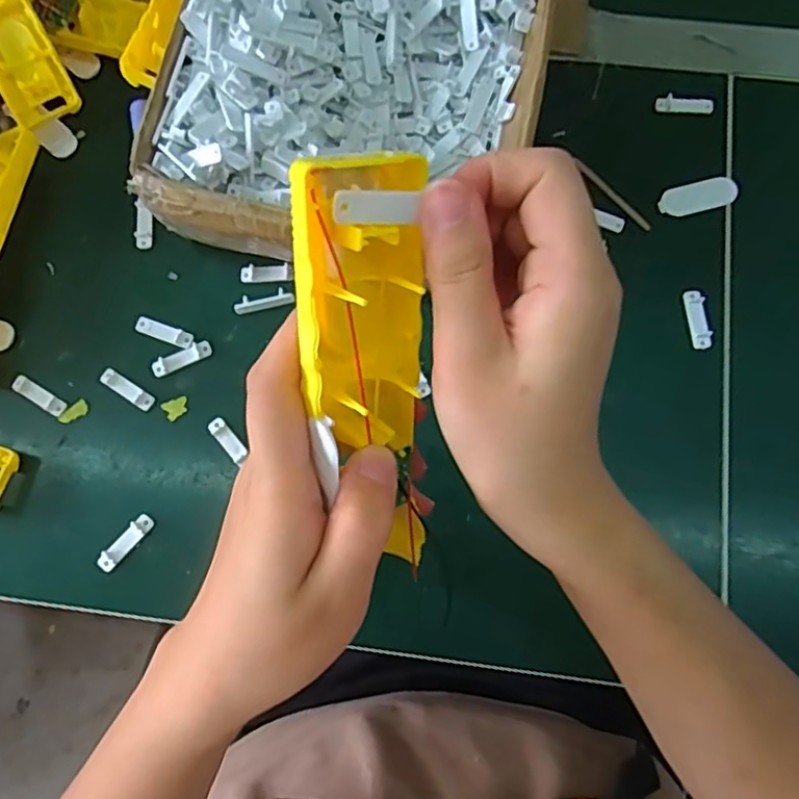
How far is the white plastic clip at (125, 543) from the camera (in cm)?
36.7
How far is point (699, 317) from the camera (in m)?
0.39
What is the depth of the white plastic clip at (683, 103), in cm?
42.6
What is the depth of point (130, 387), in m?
0.39
